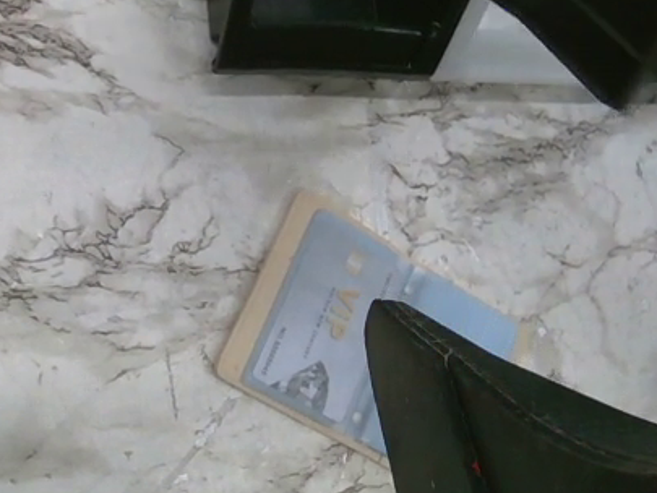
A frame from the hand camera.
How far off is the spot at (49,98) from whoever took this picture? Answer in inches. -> 12.1 inches
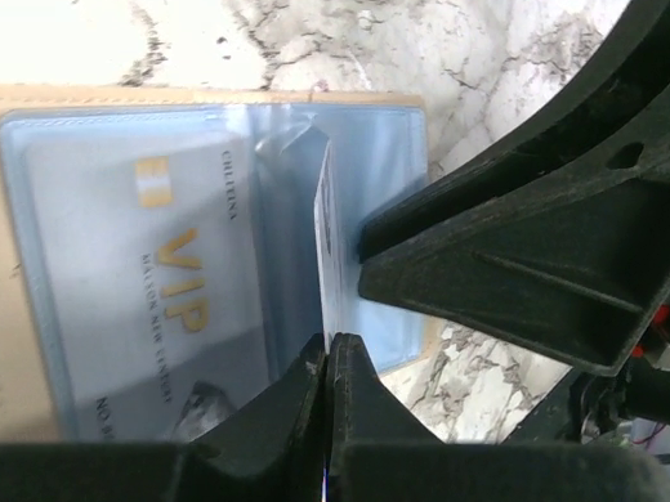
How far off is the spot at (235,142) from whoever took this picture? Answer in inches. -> 6.0 inches
